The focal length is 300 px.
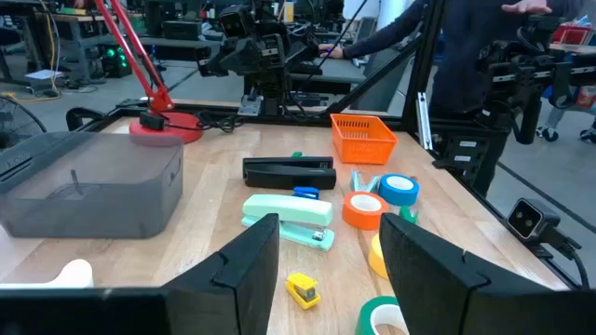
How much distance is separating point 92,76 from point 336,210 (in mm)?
4836

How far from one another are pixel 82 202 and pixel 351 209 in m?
0.321

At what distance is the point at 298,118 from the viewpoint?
76.2cm

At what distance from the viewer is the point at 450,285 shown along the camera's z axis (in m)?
0.064

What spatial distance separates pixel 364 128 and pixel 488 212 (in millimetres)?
317

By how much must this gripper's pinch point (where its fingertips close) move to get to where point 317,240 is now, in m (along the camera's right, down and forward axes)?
(0.011, 0.068, 0.263)

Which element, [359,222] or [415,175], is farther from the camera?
[415,175]

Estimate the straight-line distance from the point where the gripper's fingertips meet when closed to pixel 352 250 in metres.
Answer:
0.282

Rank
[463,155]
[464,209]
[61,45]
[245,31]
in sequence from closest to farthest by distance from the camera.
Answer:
[464,209] < [245,31] < [463,155] < [61,45]

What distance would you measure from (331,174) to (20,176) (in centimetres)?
42.4

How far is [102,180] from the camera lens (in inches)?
17.75

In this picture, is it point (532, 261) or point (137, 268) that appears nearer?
point (137, 268)

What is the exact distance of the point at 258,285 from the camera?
76 mm

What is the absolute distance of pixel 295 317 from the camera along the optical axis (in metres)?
0.286

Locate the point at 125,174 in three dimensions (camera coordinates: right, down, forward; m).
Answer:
(-0.263, 0.006, 0.450)

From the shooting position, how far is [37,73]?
3.486 meters

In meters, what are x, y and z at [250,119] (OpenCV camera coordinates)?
(-0.124, -0.127, 0.756)

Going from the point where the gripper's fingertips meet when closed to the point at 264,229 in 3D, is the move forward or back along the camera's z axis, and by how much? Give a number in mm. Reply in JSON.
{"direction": "back", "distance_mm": 19}

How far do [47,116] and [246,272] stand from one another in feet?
12.478

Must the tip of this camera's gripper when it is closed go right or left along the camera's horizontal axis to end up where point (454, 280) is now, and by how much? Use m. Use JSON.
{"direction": "right", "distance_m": 0.022}

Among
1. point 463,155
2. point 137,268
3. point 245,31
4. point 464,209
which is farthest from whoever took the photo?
point 463,155

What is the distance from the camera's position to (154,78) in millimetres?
600

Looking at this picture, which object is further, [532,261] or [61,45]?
[61,45]

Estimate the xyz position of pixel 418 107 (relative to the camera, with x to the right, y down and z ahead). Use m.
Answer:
(0.298, -0.159, 0.758)

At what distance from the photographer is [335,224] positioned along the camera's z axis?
41.8 centimetres

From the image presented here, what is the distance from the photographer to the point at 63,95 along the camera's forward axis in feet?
11.418

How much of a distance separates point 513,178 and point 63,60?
5.007 m
